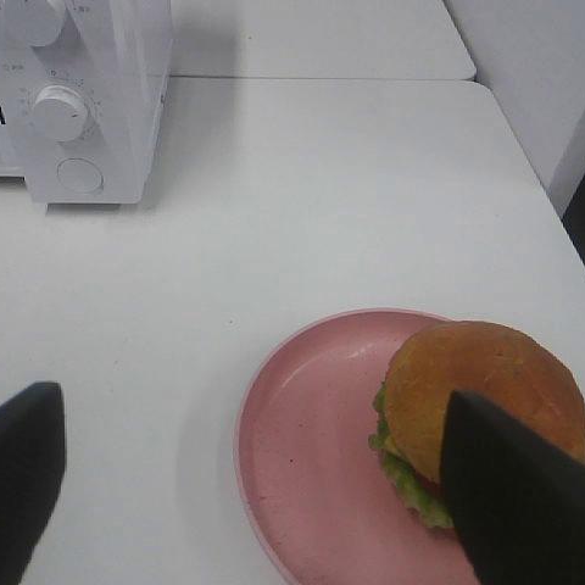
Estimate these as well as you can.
Seen from the wrist camera, the pink plate at (308, 452) is offset from the fingertips by 33 mm to the right.
Lining up the fingers on the microwave at (78, 85) means moving them 122 mm to the left and 39 mm up.
Projected onto the approach axis, the distance from the fingertips to the burger at (485, 363) comes to 160 mm.
The side of the gripper that the burger at (485, 363) is on is the right.
Moving straight along its axis, the tool tip reaches the level of the pink plate at (308, 452) after 202 mm.
To bring the jaws onto the pink plate at (308, 452) vertically in the wrist view, the gripper should travel 161 mm down.
